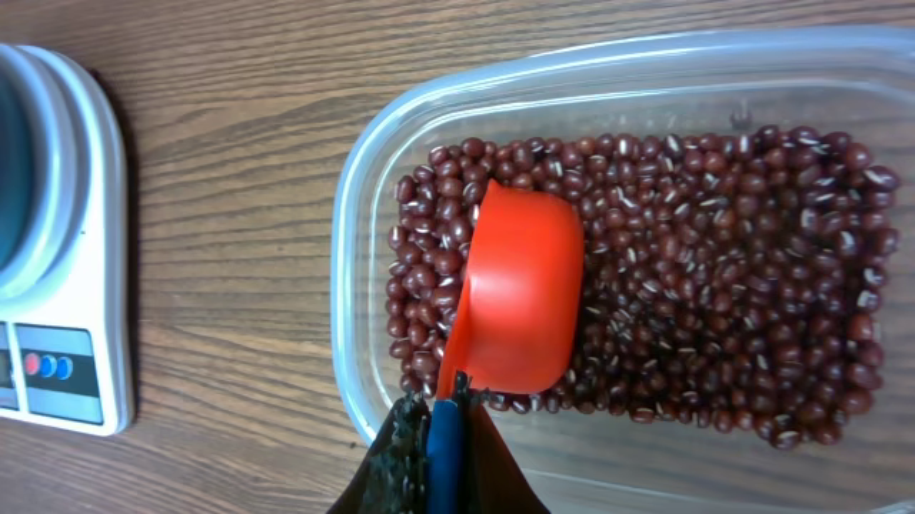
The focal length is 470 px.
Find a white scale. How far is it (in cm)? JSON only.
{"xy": [65, 350], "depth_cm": 25.8}
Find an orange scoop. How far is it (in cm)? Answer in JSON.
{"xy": [512, 330], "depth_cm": 12.7}
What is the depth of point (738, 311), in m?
0.145
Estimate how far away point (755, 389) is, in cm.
13.7
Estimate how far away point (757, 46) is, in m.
0.097
